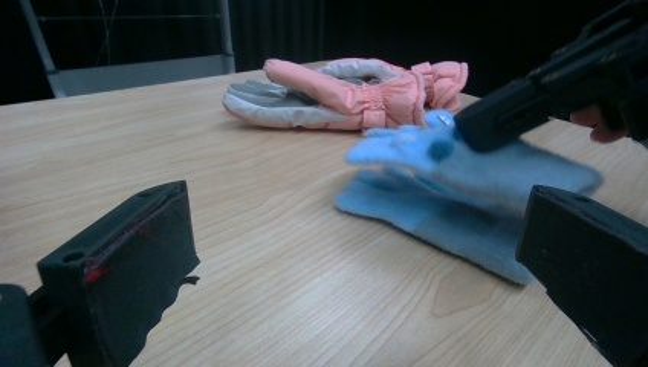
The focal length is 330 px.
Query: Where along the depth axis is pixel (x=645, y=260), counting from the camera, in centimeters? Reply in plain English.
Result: Relative to the camera, pixel (x=645, y=260) sits at a depth of 6.0 cm.
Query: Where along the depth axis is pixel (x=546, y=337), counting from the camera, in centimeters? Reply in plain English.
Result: Relative to the camera, pixel (x=546, y=337) sits at a depth of 14.7 cm.
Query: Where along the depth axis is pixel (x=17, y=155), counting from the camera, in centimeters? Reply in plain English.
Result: Relative to the camera, pixel (x=17, y=155) sits at a depth of 27.4 cm.
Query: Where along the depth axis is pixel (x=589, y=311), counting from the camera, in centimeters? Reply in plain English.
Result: Relative to the camera, pixel (x=589, y=311) sits at a depth of 7.1 cm.
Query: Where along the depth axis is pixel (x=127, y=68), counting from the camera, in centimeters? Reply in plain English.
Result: Relative to the camera, pixel (x=127, y=68) sits at a depth of 141.3 cm.
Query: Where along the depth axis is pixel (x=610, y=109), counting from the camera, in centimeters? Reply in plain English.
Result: Relative to the camera, pixel (x=610, y=109) sits at a depth of 16.7 cm.
